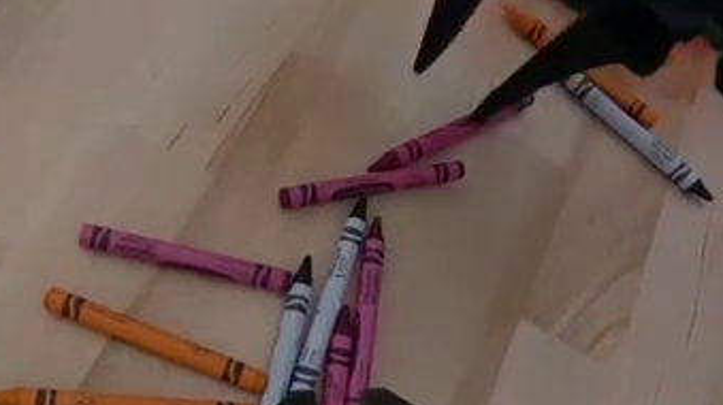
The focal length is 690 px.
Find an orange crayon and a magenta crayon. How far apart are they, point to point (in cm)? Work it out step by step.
Orange crayon: pixel (92, 316), depth: about 24.3 cm
Magenta crayon: pixel (111, 241), depth: about 25.3 cm
Offset in the image plane: about 2.7 cm
Depth offset = 25.3 - 24.3 = 1.0 cm
Distance = sqrt(offset in the image plane^2 + depth offset^2) = sqrt(2.7^2 + 1.0^2) = 2.9 cm
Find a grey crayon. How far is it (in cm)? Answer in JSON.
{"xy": [301, 288], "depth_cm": 26.3}
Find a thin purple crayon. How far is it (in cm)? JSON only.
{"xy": [457, 131], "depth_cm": 30.6}
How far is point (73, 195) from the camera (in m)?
0.26
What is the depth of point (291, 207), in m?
0.28
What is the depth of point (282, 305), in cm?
26.6
